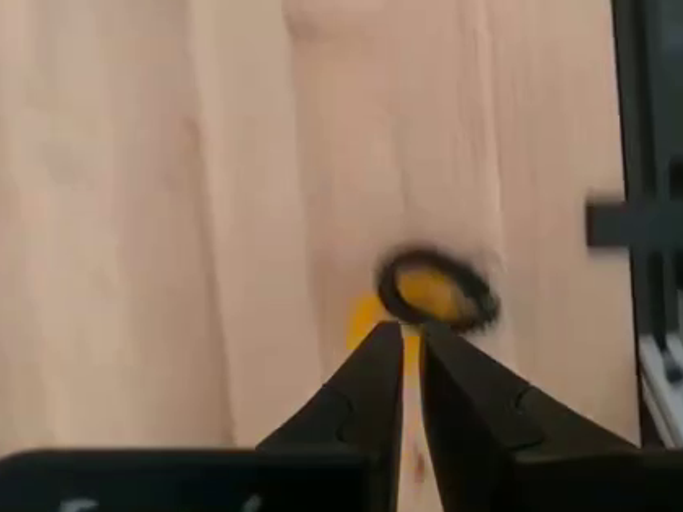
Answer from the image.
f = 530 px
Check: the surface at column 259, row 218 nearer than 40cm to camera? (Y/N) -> Y
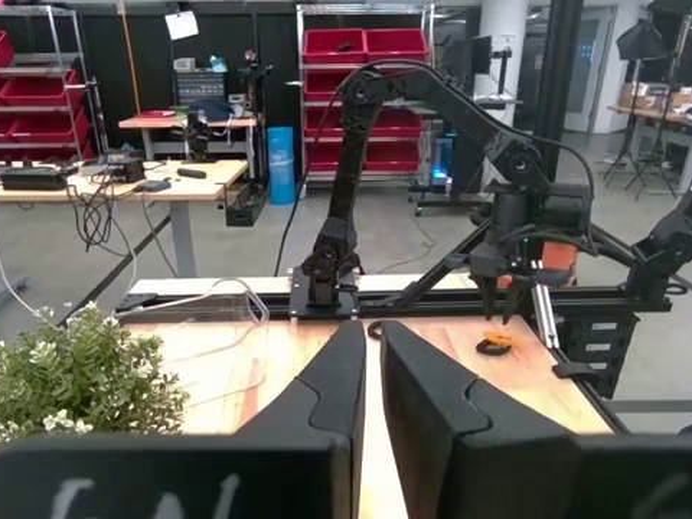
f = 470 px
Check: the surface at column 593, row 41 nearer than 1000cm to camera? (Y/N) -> Y
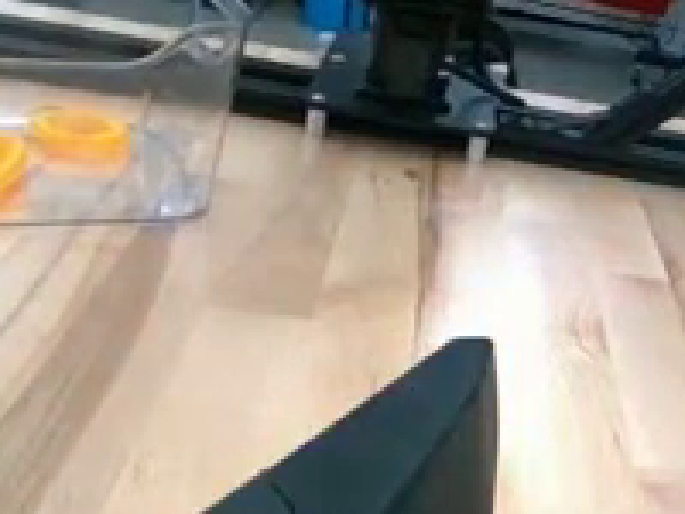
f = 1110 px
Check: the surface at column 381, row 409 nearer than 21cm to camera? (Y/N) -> Y
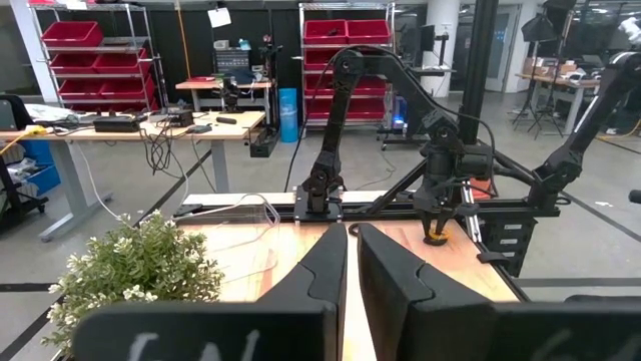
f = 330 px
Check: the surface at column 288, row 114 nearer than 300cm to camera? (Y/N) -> N
